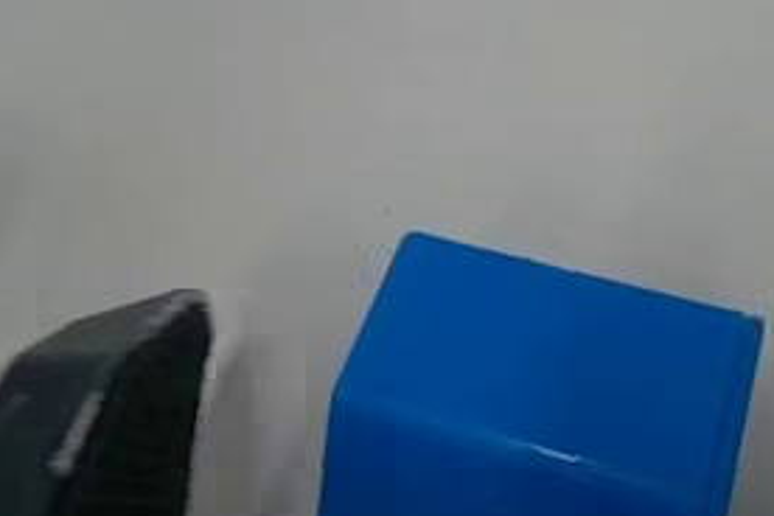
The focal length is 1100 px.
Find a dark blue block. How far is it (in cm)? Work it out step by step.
Position in the image: (542, 452)
Opposite edges: (328, 403), (727, 509)
Span in the image = sqrt((727 - 328)^2 + (509 - 403)^2) = 413 px
Physical span: about 3.0 cm
Distance from the camera = focal length * physical span / span in the image = 1100 * 3.0 / 413 = 8.0 cm
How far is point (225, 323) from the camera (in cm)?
11.4
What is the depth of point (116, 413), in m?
0.074
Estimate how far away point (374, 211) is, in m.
0.122
